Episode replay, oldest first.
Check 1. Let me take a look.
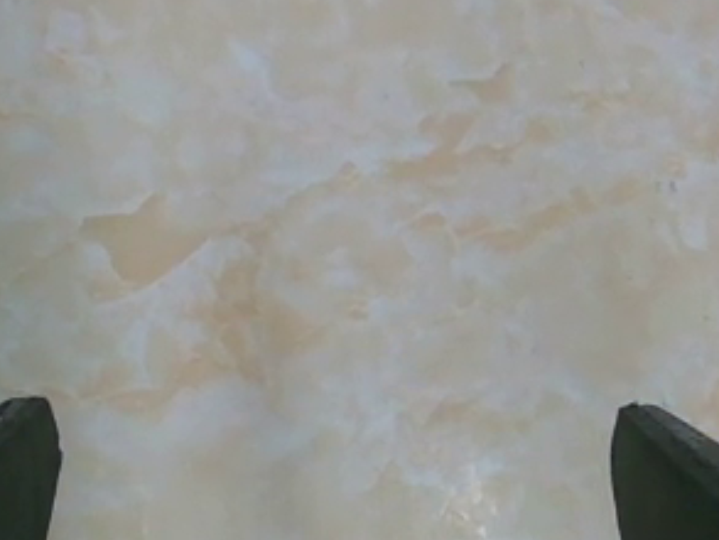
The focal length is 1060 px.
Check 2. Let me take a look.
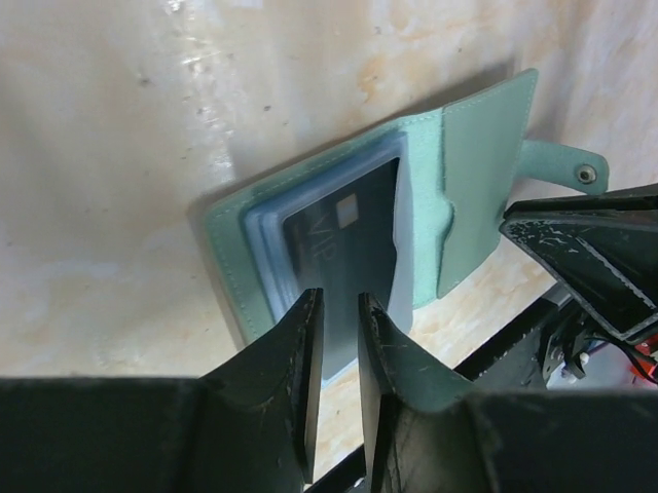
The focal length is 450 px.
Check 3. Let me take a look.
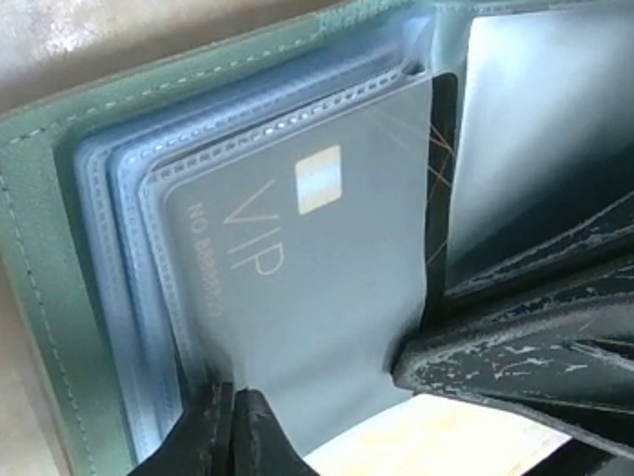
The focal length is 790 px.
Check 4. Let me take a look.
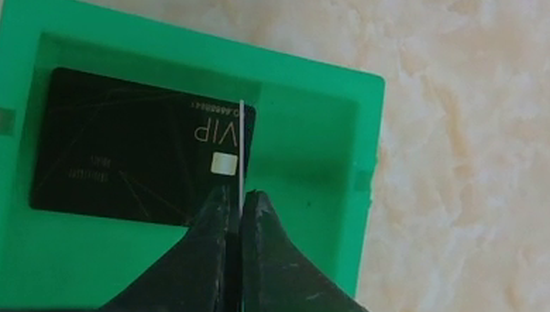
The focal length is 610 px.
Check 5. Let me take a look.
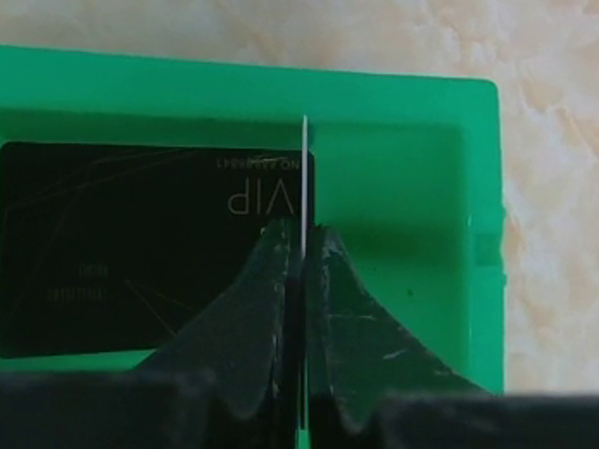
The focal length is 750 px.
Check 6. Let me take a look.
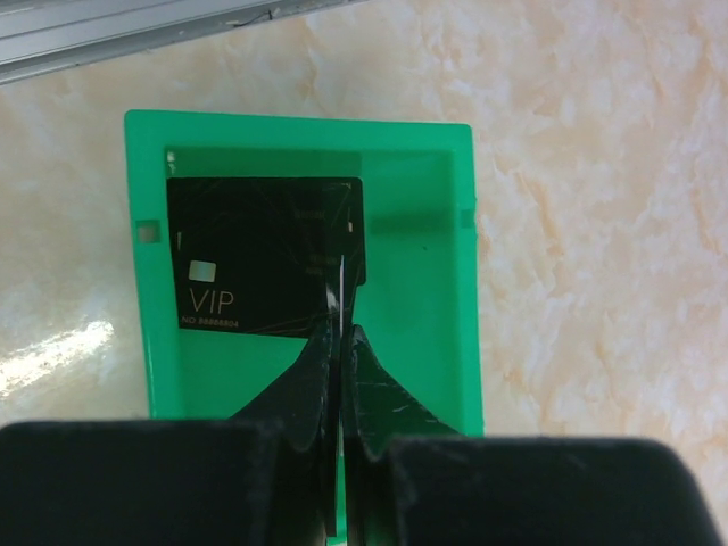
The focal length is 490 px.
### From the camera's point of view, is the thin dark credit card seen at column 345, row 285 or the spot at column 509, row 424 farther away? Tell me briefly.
The spot at column 509, row 424, by depth.

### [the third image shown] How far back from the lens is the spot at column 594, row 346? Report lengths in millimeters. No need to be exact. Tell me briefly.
It's about 161 millimeters away.

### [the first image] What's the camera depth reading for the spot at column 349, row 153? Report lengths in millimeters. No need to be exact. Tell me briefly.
Somewhere near 391 millimeters.

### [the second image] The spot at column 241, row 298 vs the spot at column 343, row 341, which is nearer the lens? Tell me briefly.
The nearer one is the spot at column 241, row 298.

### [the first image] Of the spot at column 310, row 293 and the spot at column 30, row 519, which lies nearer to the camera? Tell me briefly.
The spot at column 30, row 519 is closest.

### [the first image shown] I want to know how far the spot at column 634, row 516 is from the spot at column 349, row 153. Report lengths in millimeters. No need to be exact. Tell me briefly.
266 millimeters

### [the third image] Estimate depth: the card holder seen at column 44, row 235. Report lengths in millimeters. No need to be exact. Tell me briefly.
Estimated at 114 millimeters.

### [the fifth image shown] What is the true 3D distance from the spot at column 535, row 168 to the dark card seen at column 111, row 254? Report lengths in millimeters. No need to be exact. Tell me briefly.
Best guess: 158 millimeters.

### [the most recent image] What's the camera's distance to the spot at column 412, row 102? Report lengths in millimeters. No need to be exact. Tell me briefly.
It's roughly 262 millimeters from the lens.

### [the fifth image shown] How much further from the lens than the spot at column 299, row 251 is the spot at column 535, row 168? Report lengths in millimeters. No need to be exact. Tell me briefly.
Around 129 millimeters, I think.

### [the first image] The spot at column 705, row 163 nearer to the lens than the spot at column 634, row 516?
nope

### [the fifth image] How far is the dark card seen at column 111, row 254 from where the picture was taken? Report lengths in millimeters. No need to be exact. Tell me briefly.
Estimated at 156 millimeters.

